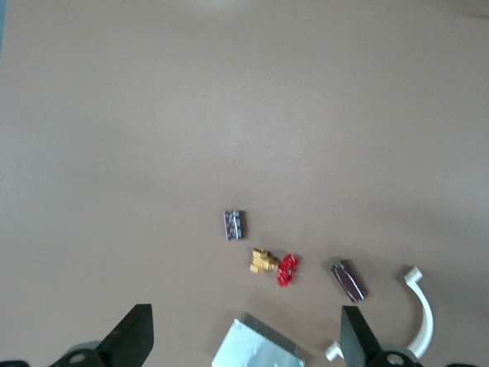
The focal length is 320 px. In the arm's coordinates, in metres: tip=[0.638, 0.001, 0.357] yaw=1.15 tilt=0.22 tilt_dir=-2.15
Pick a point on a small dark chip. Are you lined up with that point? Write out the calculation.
Small dark chip: at (233, 225)
Where the gripper would land: (309, 228)
Offset right in the image ≈ -0.119 m
Offset up in the image ≈ 0.007 m
Image right, in the arm's axes = (cos(yaw), sin(yaw)) = (cos(1.15), sin(1.15)) = (0.408, 0.913)
Image up, in the arm's axes = (-sin(yaw), cos(yaw)) = (-0.913, 0.408)
Move = offset right × image right + offset up × image up = -0.119 × (0.408, 0.913) + 0.007 × (-0.913, 0.408) = (-0.055, -0.106) m
New position = tip + move = (0.638, 0.001) + (-0.055, -0.106) = (0.583, -0.105) m
Length of the move = √((-0.055)² + (-0.106)²) = 0.119 m
Lined up (within 0.02 m)? 0.119 ≥ 0.02, so no
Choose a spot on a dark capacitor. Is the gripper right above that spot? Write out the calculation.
Dark capacitor: at (348, 279)
Where the gripper would land: (309, 228)
Offset right in the image ≈ 0.061 m
Offset up in the image ≈ -0.075 m
Image right, in the arm's axes = (cos(yaw), sin(yaw)) = (cos(1.15), sin(1.15)) = (0.408, 0.913)
Image up, in the arm's axes = (-sin(yaw), cos(yaw)) = (-0.913, 0.408)
Move = offset right × image right + offset up × image up = 0.061 × (0.408, 0.913) + (-0.075) × (-0.913, 0.408) = (0.093, 0.025) m
New position = tip + move = (0.638, 0.001) + (0.093, 0.025) = (0.731, 0.026) m
Length of the move = √(0.093² + 0.025²) = 0.096 m
Lined up (within 0.02 m)? 0.096 ≥ 0.02, so no
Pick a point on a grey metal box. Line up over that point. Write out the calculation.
Grey metal box: at (257, 356)
Where the gripper would land: (309, 228)
Offset right in the image ≈ -0.082 m
Offset up in the image ≈ -0.206 m
Image right, in the arm's axes = (cos(yaw), sin(yaw)) = (cos(1.15), sin(1.15)) = (0.408, 0.913)
Image up, in the arm's axes = (-sin(yaw), cos(yaw)) = (-0.913, 0.408)
Move = offset right × image right + offset up × image up = -0.082 × (0.408, 0.913) + (-0.206) × (-0.913, 0.408) = (0.155, -0.159) m
New position = tip + move = (0.638, 0.001) + (0.155, -0.159) = (0.793, -0.158) m
Length of the move = √(0.155² + (-0.159)²) = 0.222 m
Already lined up (within 0.02 m)? 0.222 ≥ 0.02, so no
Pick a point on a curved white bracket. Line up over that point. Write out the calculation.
Curved white bracket: at (424, 319)
Where the gripper would land: (309, 228)
Offset right in the image ≈ 0.171 m
Offset up in the image ≈ -0.135 m
Image right, in the arm's axes = (cos(yaw), sin(yaw)) = (cos(1.15), sin(1.15)) = (0.408, 0.913)
Image up, in the arm's axes = (-sin(yaw), cos(yaw)) = (-0.913, 0.408)
Move = offset right × image right + offset up × image up = 0.171 × (0.408, 0.913) + (-0.135) × (-0.913, 0.408) = (0.193, 0.101) m
New position = tip + move = (0.638, 0.001) + (0.193, 0.101) = (0.831, 0.102) m
Length of the move = √(0.193² + 0.101²) = 0.218 m
Already lined up (within 0.02 m)? 0.218 ≥ 0.02, so no
